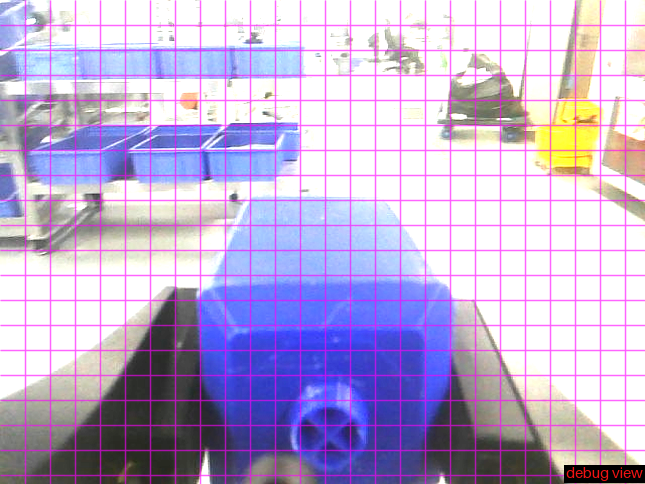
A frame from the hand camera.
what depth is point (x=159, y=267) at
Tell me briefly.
The distance between the lens and point (x=159, y=267) is 8.1 ft.
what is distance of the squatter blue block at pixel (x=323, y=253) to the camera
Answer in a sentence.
Seen from the camera, the squatter blue block at pixel (x=323, y=253) lies at a depth of 0.3 ft.
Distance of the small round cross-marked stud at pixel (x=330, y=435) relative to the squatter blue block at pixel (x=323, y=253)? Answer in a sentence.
The small round cross-marked stud at pixel (x=330, y=435) lies at a distance from the squatter blue block at pixel (x=323, y=253) of about 0.1 ft.
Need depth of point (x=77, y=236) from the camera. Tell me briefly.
The scene depth at point (x=77, y=236) is 9.4 ft.
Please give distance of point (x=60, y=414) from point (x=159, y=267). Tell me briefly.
The 3D distance between point (x=60, y=414) and point (x=159, y=267) comes to 8.3 ft.
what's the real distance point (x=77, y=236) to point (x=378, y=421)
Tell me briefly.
Point (x=77, y=236) and point (x=378, y=421) are 10.2 ft apart.
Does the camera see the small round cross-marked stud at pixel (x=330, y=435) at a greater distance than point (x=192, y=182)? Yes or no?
no
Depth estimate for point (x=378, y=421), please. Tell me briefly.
The scene depth at point (x=378, y=421) is 0.3 ft.
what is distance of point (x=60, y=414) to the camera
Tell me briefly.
Looking through the camera, point (x=60, y=414) is about 0.2 ft away.
